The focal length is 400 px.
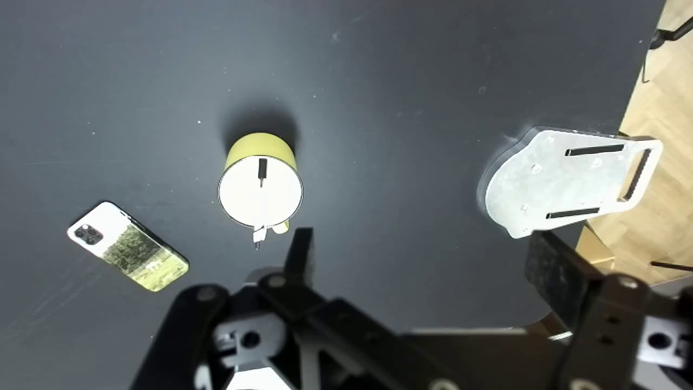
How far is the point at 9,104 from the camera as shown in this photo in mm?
438

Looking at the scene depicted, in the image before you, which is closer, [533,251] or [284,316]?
[284,316]

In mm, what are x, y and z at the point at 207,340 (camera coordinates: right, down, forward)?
(-33, 33, 92)

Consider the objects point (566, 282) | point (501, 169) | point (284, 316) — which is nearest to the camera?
point (284, 316)

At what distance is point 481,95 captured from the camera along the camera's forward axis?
0.536 m

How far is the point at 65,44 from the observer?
0.417 m

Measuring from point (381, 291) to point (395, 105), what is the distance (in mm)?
334

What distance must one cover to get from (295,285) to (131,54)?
1.408 ft

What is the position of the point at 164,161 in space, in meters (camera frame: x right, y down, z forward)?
(-0.234, -0.045, 0.502)

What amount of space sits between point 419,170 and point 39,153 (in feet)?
1.577

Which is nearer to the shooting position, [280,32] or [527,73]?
[280,32]

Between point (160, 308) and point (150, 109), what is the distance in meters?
0.323

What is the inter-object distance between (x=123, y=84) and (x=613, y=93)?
0.647 m

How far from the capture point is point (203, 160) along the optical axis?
20.12 inches

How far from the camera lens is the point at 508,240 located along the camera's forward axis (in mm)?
688

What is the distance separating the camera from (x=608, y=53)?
53.9 centimetres

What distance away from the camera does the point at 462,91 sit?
1.729ft

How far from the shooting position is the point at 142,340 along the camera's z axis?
64.8cm

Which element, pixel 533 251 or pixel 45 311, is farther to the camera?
pixel 45 311

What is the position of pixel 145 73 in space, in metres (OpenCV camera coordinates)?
(-0.229, -0.139, 0.446)

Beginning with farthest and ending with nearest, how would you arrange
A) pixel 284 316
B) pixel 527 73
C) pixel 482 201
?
pixel 482 201 → pixel 527 73 → pixel 284 316

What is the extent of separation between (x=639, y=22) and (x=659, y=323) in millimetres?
573

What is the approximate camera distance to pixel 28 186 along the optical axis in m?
0.487
